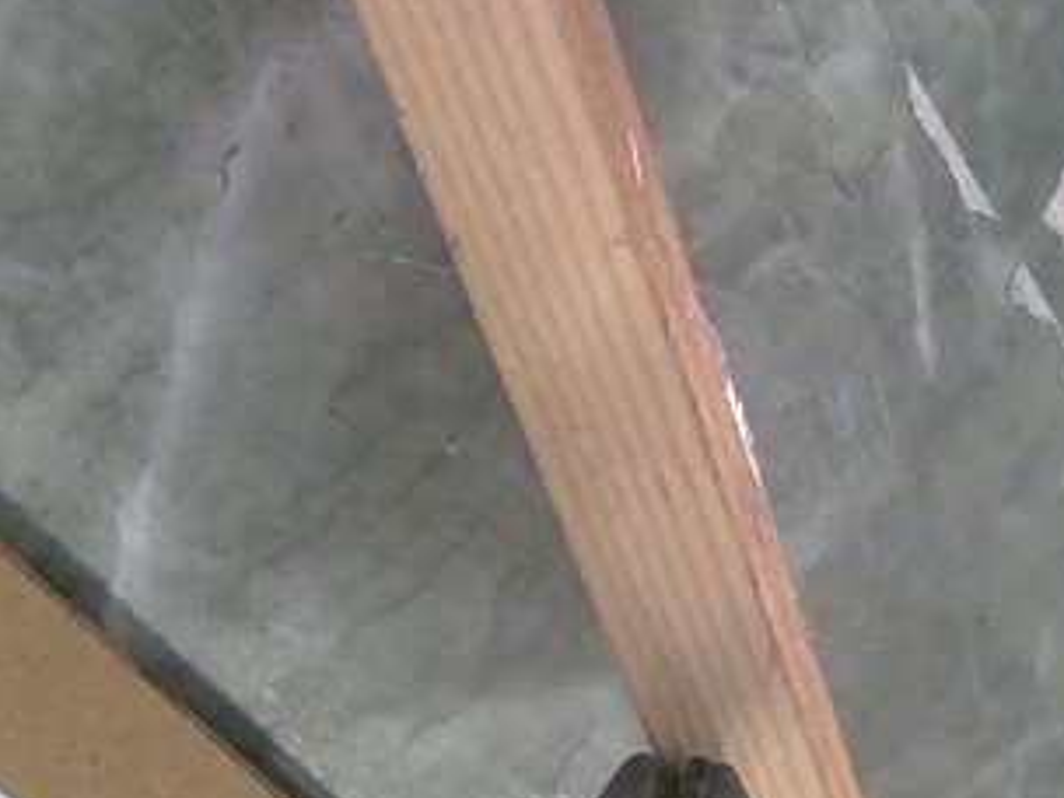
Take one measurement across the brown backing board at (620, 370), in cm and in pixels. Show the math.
Actual size ≈ 1.9 cm
Opposite edges: (516, 412), (711, 334)
Size in pixels = √((711 - 516)² + (412 - 334)²) = 210 px
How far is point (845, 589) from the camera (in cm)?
16.8
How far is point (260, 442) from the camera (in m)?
0.14
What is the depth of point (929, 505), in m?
0.17
